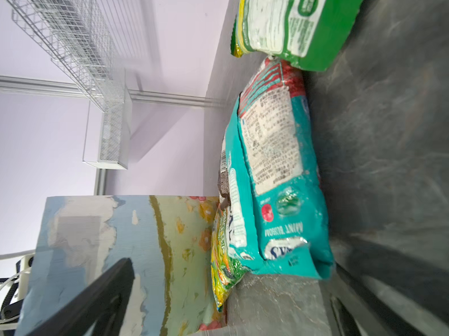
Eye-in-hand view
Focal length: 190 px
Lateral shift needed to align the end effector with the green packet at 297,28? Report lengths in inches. Looks like 1.6 in right.
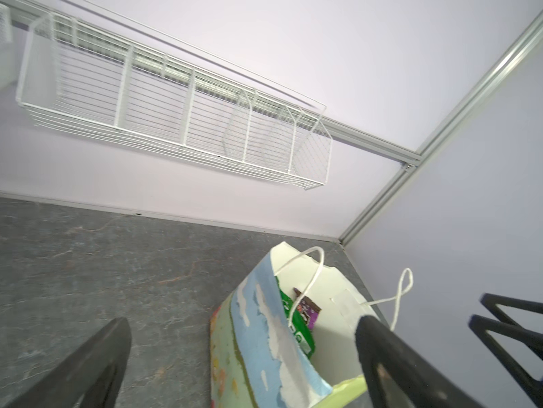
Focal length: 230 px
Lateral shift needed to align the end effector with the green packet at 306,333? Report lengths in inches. Looks like 4.3 in right.
